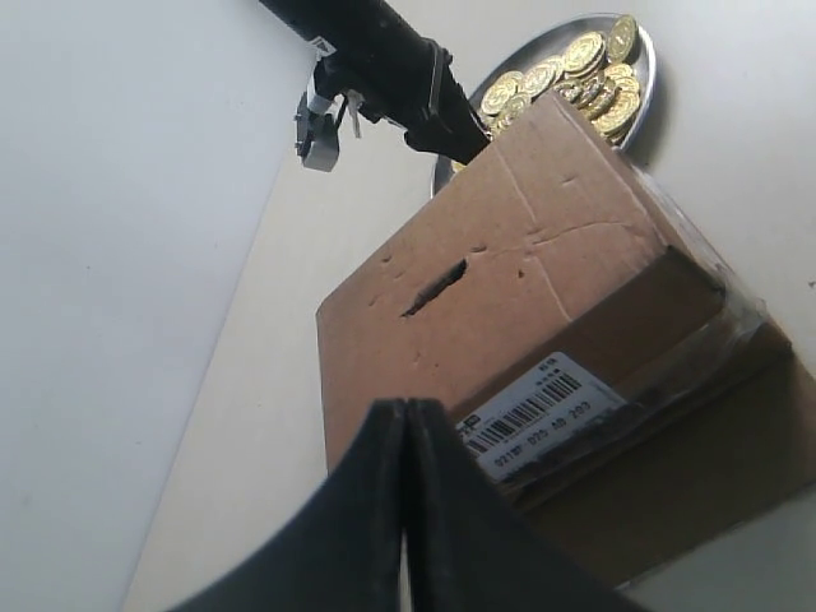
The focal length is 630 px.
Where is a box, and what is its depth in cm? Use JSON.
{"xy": [548, 300], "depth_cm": 25.6}
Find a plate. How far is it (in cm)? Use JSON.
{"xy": [553, 41], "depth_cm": 51.7}
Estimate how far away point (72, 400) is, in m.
0.646
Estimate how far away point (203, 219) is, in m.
0.786
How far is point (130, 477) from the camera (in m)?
0.672
